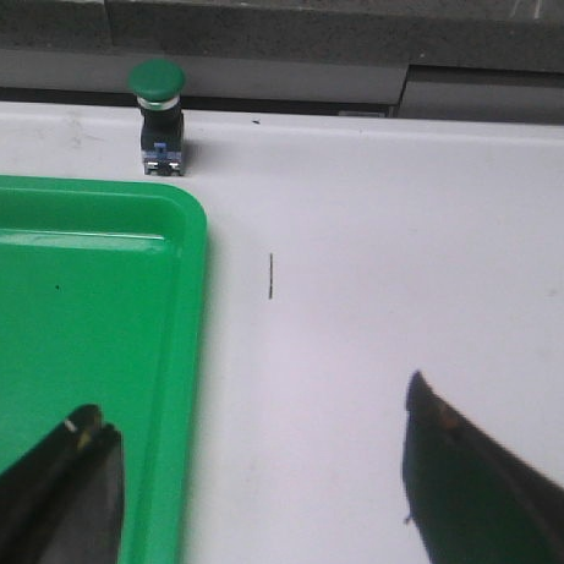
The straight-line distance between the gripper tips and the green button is 333 mm.
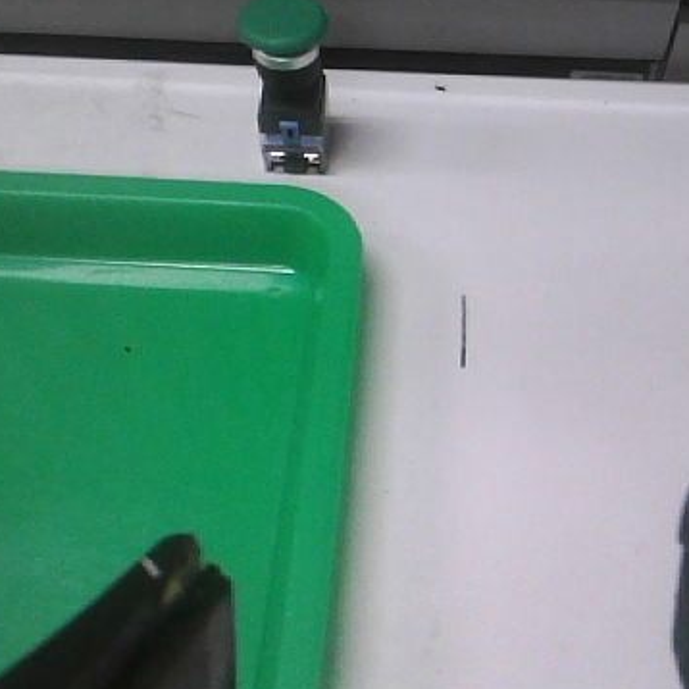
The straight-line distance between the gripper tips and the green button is 331 mm.
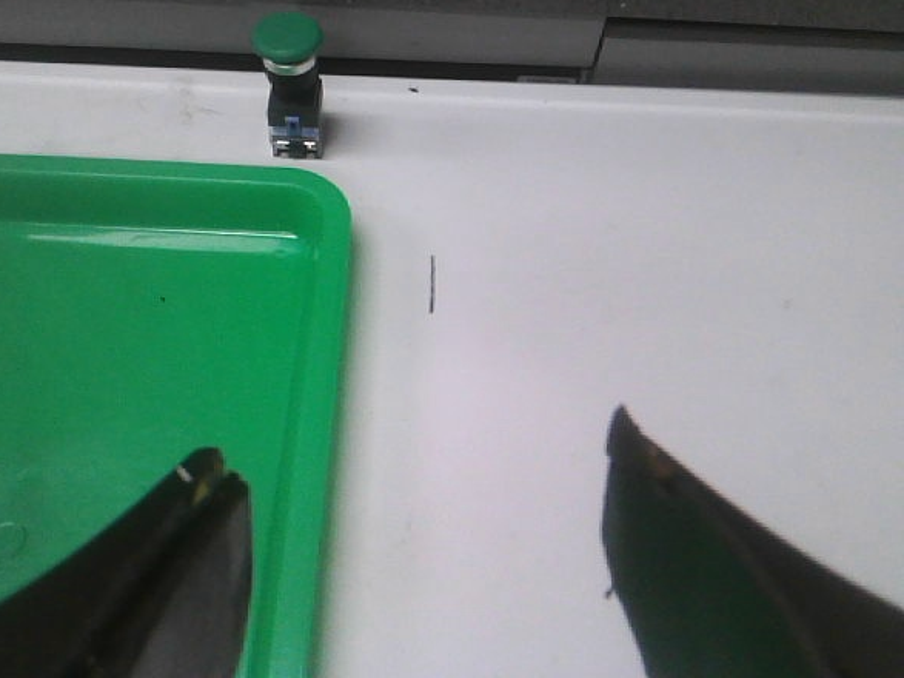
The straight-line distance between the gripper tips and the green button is 331 mm.
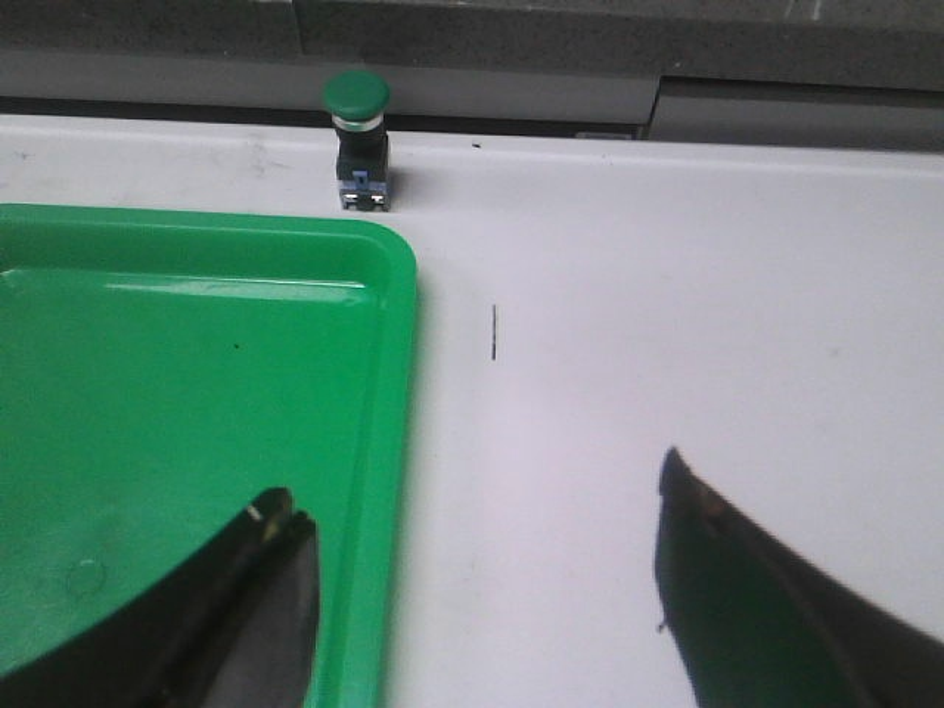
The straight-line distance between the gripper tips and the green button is 330 mm.
